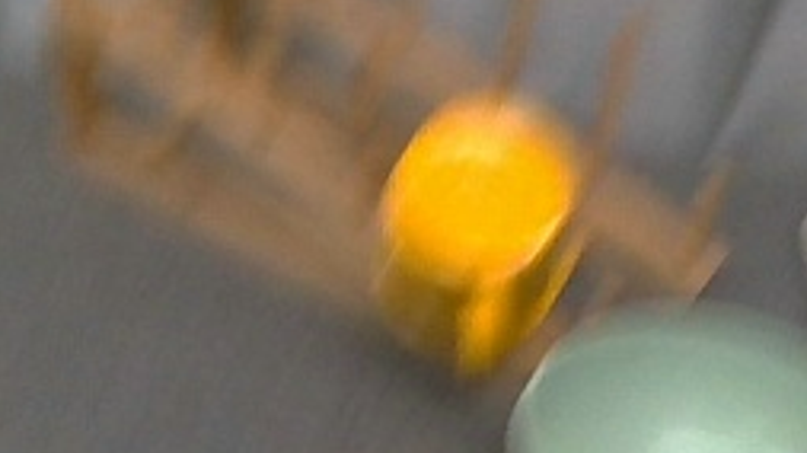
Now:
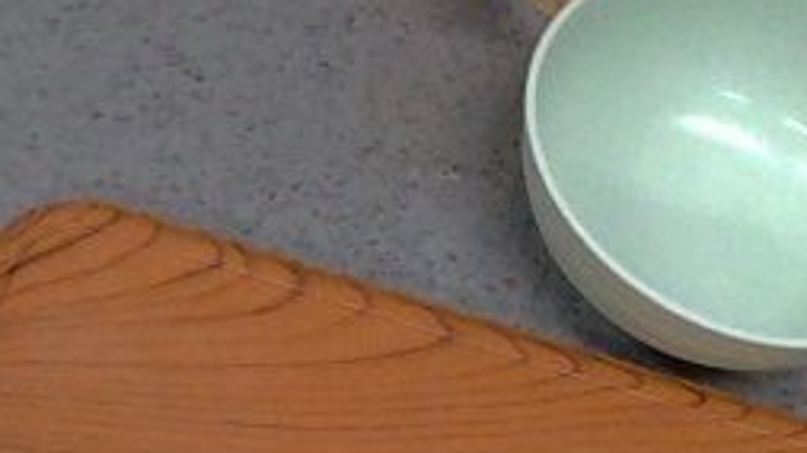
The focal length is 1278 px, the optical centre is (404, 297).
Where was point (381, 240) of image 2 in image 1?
out of view
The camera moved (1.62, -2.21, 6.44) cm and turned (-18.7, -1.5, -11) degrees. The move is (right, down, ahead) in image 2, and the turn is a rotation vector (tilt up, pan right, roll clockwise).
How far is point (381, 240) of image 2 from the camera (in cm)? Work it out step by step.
Match in image 1: out of view, so can't triangulate
Depth by eye ≈ 39.6 cm
